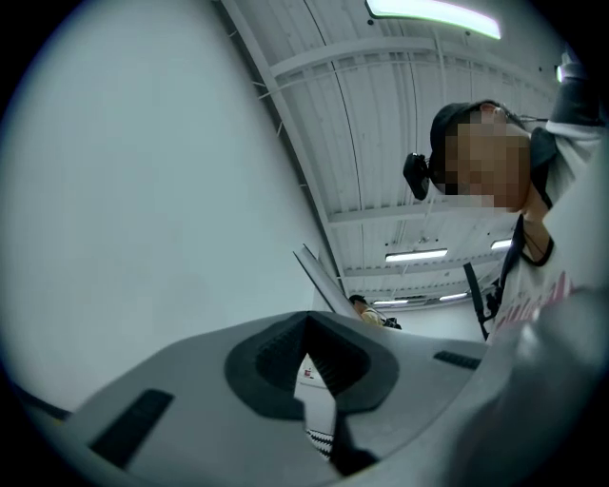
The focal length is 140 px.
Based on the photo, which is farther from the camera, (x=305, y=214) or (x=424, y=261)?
(x=424, y=261)

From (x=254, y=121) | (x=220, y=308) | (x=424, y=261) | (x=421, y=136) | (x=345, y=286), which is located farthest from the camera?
(x=345, y=286)

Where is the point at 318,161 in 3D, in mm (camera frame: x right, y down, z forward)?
(171, -908, 1463)

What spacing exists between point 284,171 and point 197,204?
36.76 inches

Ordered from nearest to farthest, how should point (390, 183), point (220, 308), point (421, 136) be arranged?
point (220, 308) → point (421, 136) → point (390, 183)

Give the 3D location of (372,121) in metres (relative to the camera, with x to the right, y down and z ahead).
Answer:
(0.661, -1.158, 1.042)

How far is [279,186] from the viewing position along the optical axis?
3.755 feet

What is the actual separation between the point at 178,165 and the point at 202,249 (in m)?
0.351

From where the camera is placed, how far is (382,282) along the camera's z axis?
3.213 metres

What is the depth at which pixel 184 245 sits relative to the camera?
1.446 ft

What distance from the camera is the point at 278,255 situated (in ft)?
3.467

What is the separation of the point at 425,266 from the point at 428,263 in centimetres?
9.5

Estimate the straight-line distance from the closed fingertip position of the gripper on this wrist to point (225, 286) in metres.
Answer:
0.630

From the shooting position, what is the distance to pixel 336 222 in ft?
6.297

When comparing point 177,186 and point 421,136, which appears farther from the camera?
point 421,136

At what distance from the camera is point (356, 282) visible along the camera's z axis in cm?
339.3

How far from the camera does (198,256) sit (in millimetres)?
494

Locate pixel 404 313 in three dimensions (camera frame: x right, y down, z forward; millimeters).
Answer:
(3269, 2264, 3773)

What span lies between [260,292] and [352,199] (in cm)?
158.8

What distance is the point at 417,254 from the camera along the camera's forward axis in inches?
76.36

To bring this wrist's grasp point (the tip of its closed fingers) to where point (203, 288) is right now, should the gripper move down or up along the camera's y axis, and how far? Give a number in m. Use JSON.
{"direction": "down", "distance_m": 0.129}

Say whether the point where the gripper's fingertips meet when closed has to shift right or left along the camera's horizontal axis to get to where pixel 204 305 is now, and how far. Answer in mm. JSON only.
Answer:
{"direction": "left", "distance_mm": 403}

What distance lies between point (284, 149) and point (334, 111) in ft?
1.974

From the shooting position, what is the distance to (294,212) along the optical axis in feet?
4.576

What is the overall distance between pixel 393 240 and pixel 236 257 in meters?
2.417

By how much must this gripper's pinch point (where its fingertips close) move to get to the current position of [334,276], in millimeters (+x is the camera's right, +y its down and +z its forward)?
(672, 666, 2898)
